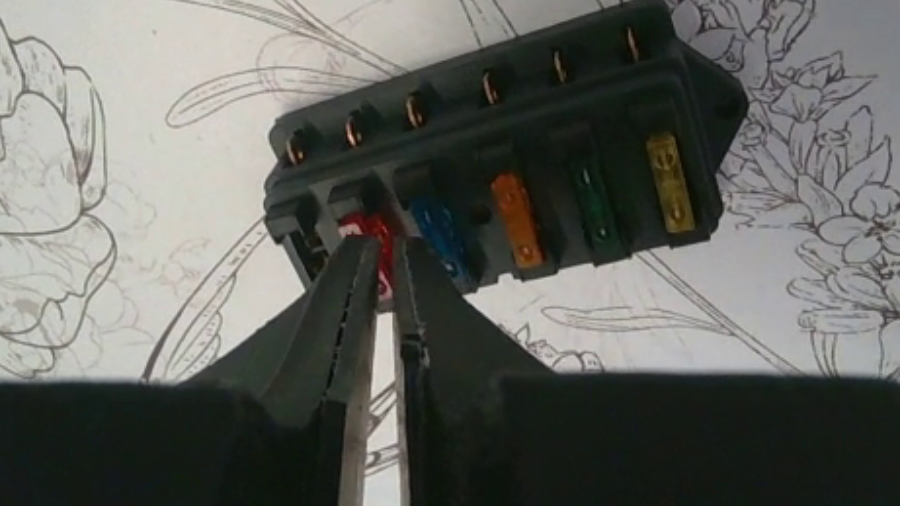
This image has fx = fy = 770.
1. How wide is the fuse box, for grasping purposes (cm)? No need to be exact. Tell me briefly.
The width across the fuse box works out to 5 cm.
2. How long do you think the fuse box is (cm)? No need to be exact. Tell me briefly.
The longest visible dimension of the fuse box is 10 cm.
